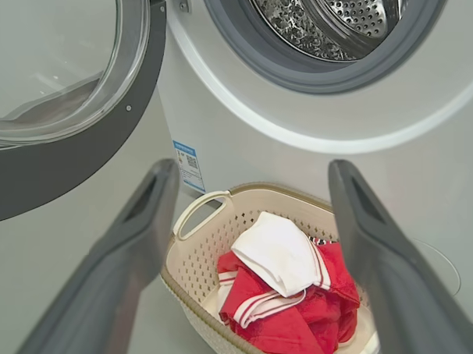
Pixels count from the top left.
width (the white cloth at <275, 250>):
12 cm
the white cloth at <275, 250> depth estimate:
52 cm
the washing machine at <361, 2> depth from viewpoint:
78 cm
